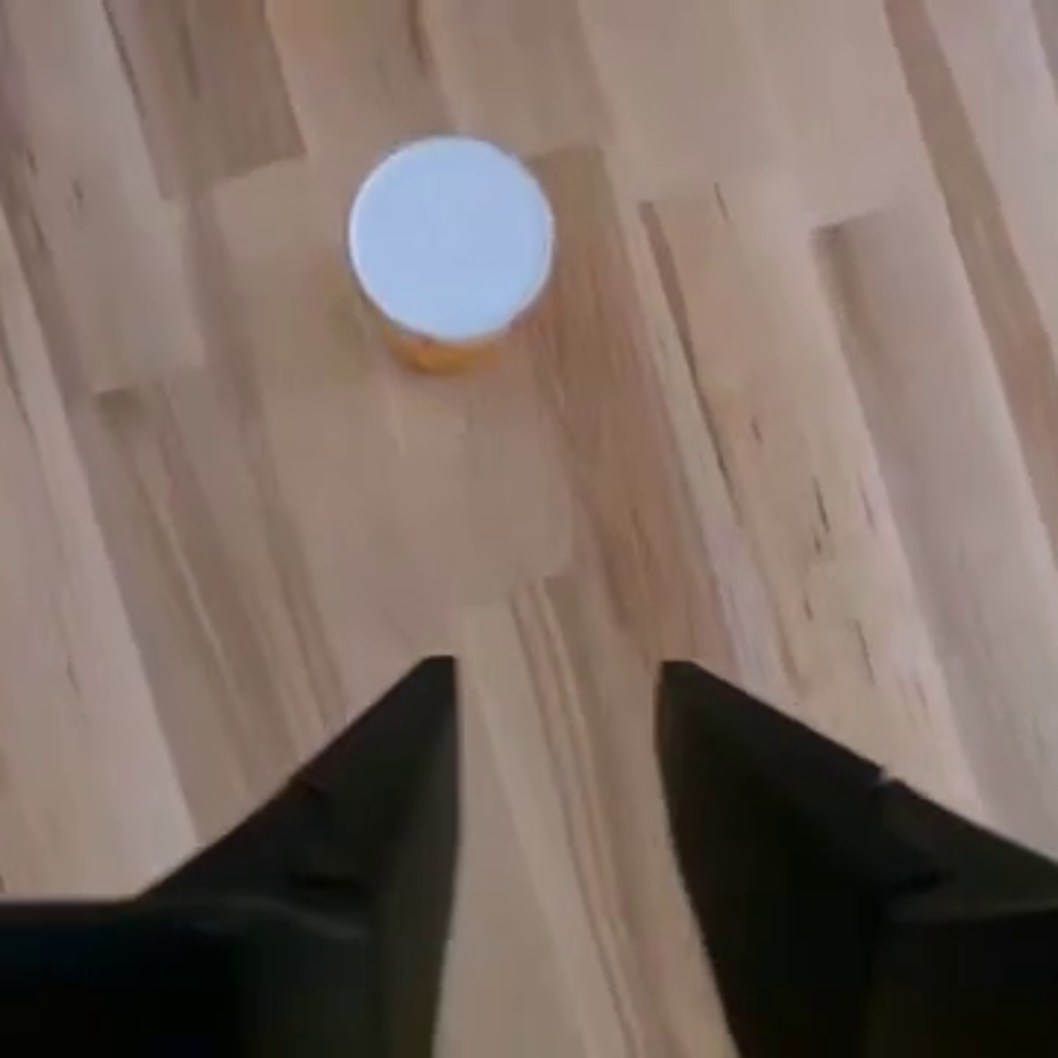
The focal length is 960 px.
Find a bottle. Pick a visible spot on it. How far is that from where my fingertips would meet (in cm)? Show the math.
Where the fingertips would meet: pixel (573, 693), depth ≈ 10.9 cm
Bottle: pixel (451, 242), depth ≈ 21.1 cm
Forward = object depth − fingertip depth = 21.1 − 10.9 = 10.2 cm
Right of the fingertips ≈ -1.7 cm
Down from the fingertips ≈ -8.2 cm
Straight-line distance = √(forward² + right² + down²) = √(10.2² + (-1.7)² + (-8.2)²) = 13.2 cm
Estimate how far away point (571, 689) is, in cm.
27.8
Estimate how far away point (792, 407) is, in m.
0.282
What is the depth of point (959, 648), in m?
0.284
